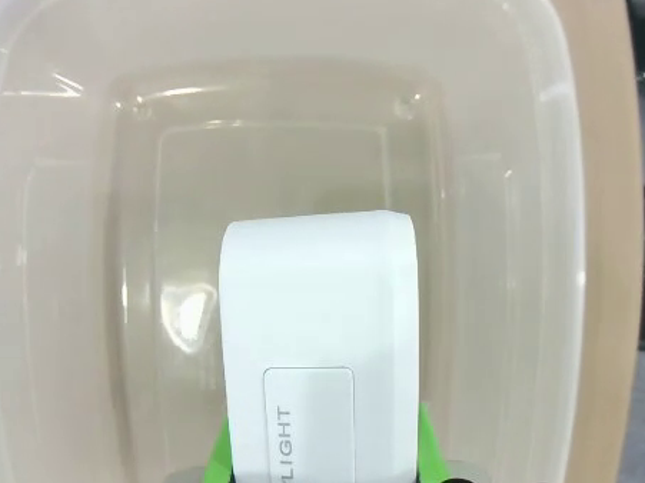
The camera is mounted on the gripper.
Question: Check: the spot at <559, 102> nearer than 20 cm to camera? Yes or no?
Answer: yes

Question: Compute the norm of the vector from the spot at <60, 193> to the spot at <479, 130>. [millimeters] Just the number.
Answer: 181

